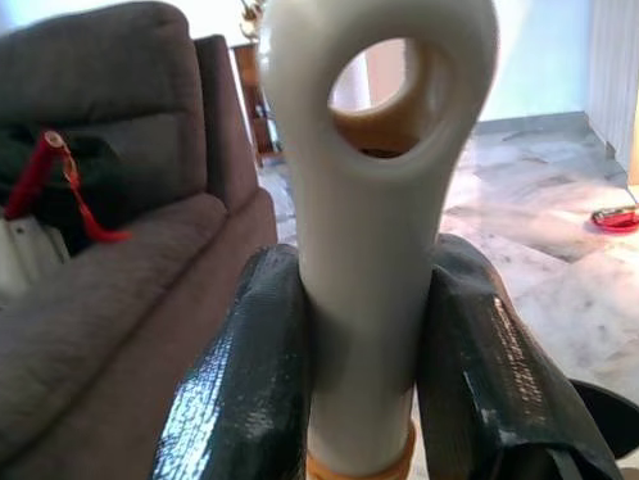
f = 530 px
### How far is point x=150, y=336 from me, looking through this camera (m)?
approx. 0.892 metres

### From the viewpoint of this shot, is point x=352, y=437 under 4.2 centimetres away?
no

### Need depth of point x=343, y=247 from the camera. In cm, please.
approx. 7.2 centimetres

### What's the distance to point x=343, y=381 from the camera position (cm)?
approx. 8.4 centimetres

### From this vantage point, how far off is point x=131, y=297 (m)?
approx. 0.866 metres

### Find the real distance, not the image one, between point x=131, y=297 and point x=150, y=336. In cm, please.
approx. 7.9 centimetres

